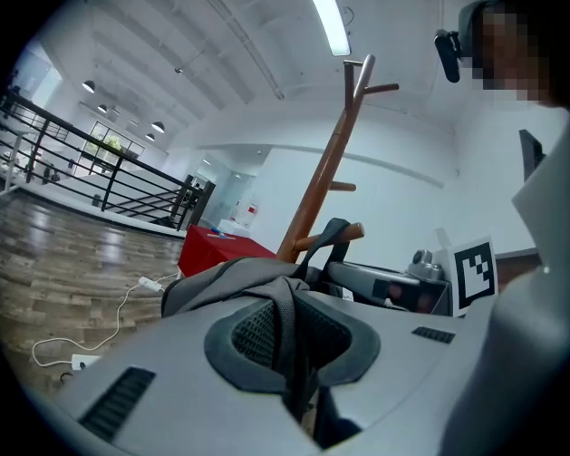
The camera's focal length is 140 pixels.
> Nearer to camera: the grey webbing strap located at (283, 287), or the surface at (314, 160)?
The closer one is the grey webbing strap located at (283, 287).
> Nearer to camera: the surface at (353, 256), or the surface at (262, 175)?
The closer one is the surface at (353, 256).
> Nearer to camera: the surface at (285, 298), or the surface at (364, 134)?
The closer one is the surface at (285, 298).
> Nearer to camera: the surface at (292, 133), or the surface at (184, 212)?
The closer one is the surface at (292, 133).
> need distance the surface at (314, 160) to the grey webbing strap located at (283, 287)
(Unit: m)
Looks like 1.81 m.
